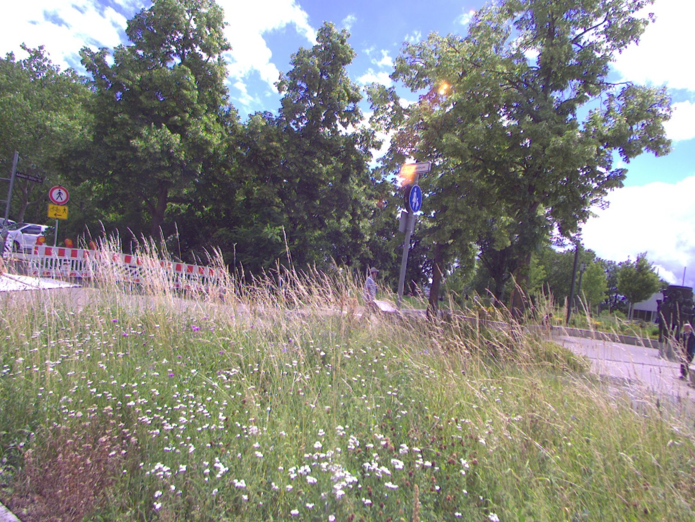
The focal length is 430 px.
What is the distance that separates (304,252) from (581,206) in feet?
34.5

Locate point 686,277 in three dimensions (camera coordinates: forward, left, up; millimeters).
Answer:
(46888, -36918, -1764)

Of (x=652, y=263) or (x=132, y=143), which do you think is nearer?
(x=132, y=143)

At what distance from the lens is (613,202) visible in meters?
24.5

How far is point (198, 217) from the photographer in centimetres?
1976

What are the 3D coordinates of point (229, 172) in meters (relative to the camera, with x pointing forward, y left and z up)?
(20.75, 5.68, 4.08)

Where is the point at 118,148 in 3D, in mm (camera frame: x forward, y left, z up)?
(16296, 8656, 4064)

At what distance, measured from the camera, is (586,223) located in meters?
12.8

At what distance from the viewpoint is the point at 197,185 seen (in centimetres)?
1711

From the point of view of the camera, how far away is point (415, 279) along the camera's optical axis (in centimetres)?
4782

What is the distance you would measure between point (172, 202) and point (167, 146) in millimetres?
4834

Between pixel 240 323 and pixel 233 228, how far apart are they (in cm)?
1346

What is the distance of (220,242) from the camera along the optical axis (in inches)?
672

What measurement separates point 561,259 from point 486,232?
216 feet

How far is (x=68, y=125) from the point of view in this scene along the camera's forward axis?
18.5 m

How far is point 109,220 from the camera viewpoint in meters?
21.3

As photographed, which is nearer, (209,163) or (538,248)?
(538,248)

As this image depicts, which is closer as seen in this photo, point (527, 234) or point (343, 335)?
point (343, 335)

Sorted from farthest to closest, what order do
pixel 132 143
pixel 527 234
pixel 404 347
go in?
1. pixel 132 143
2. pixel 527 234
3. pixel 404 347

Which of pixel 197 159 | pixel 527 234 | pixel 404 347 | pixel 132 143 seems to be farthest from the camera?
pixel 197 159

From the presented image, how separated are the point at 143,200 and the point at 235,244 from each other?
13.8 ft

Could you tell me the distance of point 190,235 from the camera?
2027cm

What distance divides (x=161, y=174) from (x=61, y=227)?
768 cm
